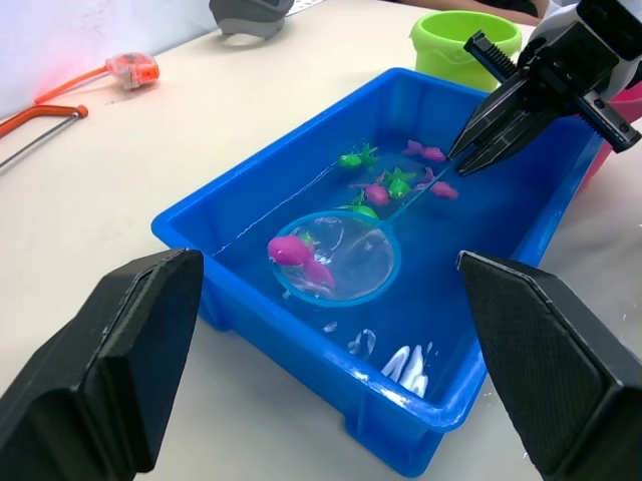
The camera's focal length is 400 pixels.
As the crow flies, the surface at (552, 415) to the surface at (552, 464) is 0.3 in.
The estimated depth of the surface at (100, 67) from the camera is 22.0 in.
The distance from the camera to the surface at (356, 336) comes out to 9.4 in.
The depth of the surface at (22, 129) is 18.8 in.
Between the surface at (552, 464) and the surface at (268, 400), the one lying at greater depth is the surface at (268, 400).
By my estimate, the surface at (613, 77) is 8.4 in from the camera.
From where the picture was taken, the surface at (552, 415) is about 2.6 in away.
